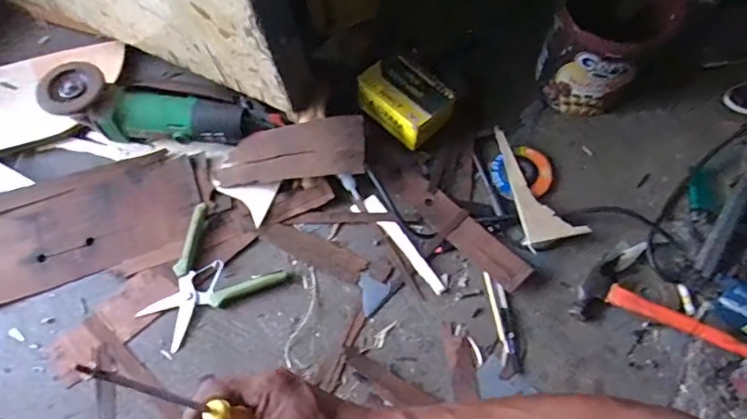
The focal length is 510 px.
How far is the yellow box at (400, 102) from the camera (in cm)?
70.8
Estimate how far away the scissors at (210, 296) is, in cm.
62.9
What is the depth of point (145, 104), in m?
0.660
